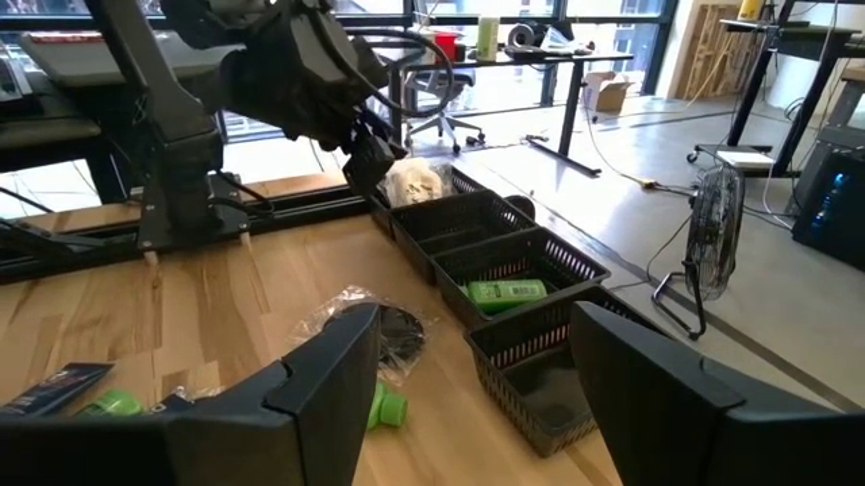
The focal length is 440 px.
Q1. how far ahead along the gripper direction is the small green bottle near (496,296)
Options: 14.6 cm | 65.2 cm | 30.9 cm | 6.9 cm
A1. 30.9 cm

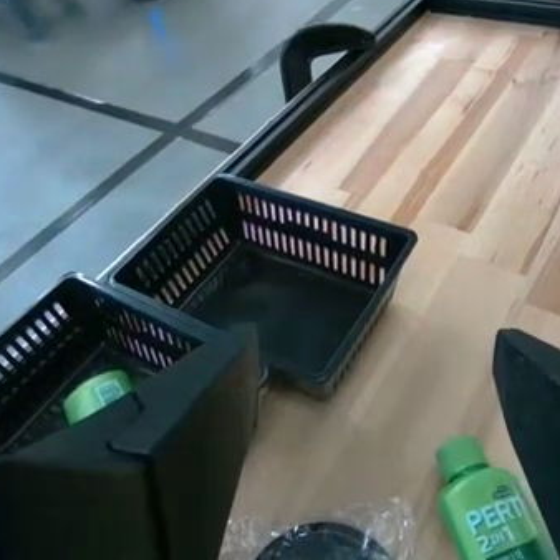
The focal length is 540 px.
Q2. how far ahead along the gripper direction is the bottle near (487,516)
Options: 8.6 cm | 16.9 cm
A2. 8.6 cm

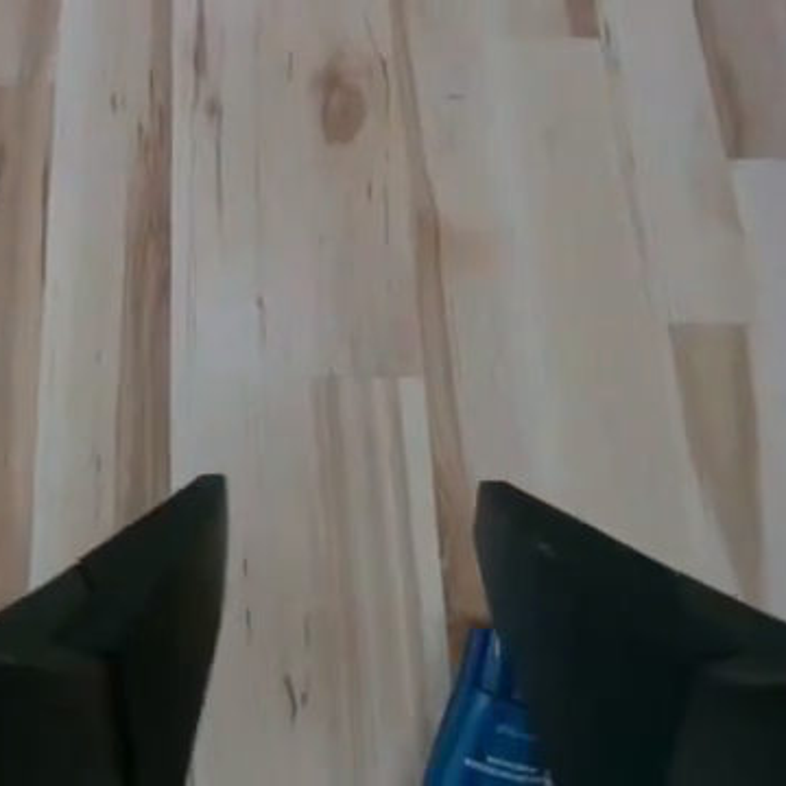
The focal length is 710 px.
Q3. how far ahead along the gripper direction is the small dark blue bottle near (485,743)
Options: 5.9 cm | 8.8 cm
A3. 5.9 cm

